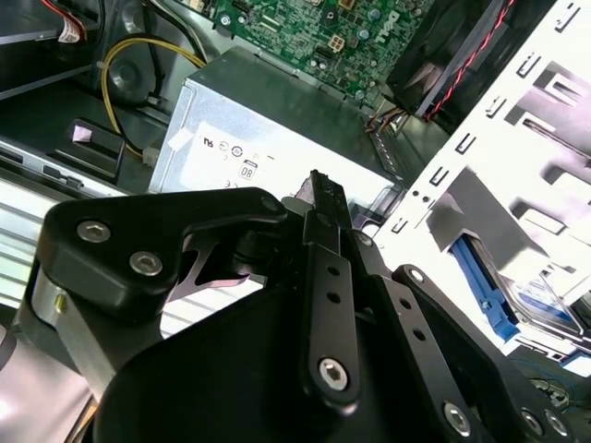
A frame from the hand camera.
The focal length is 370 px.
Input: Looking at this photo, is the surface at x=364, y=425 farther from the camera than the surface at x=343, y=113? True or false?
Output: False
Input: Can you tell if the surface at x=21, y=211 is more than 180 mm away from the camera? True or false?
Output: True
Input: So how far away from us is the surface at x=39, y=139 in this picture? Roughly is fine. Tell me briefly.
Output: Roughly 250 mm.
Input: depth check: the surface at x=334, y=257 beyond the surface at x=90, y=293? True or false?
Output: True
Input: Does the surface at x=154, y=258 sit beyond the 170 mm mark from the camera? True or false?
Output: False
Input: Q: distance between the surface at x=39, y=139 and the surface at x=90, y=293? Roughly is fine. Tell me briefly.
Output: That's roughly 238 mm.
